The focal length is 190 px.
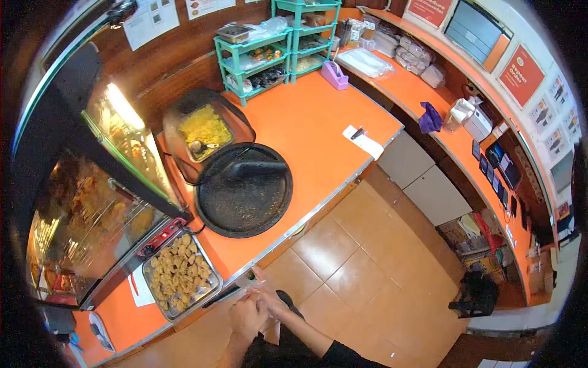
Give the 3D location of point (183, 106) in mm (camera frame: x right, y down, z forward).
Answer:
(-555, -374, 711)

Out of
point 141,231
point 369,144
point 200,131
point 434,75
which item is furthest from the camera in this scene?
point 434,75

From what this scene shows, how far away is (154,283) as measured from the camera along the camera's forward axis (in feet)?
1.473

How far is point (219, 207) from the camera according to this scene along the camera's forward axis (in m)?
0.596

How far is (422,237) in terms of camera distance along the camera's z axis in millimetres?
1454

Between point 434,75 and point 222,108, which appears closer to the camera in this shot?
point 222,108

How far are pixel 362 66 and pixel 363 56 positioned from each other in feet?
0.501

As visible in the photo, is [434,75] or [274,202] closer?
[274,202]

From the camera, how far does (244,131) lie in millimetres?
705

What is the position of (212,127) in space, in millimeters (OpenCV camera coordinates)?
(-376, -250, 723)

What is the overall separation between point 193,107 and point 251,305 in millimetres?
838

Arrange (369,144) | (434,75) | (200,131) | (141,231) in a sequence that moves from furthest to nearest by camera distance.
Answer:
1. (434,75)
2. (369,144)
3. (200,131)
4. (141,231)

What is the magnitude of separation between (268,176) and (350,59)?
2.865 feet

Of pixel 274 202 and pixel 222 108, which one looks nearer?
pixel 274 202

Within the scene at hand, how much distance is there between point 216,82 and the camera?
75.3 cm

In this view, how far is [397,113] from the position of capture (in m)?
1.200

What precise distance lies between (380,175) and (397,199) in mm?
284

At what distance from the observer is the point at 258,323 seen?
12.88 inches

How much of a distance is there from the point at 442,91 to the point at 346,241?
1418mm

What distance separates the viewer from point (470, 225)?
1131mm

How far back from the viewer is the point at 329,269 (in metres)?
1.333

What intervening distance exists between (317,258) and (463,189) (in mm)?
1235

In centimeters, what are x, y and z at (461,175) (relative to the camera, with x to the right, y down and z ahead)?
(105.8, -6.8, 90.0)
